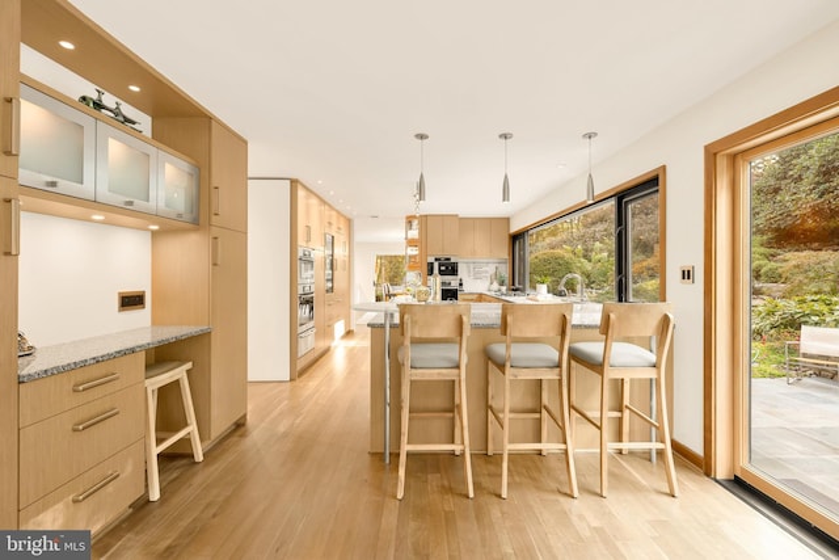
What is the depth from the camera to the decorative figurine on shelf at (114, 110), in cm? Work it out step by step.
Opposite edges: (78, 98), (141, 130)
Real size across the line of sight ≈ 39.4 cm
Size in pixels = √((141 - 78)² + (130 - 98)²) = 71 px
Focal length ≈ 390 px
Distance = focal length × real size / size in pixels = 390 × 39.4 / 71 = 216.4 cm
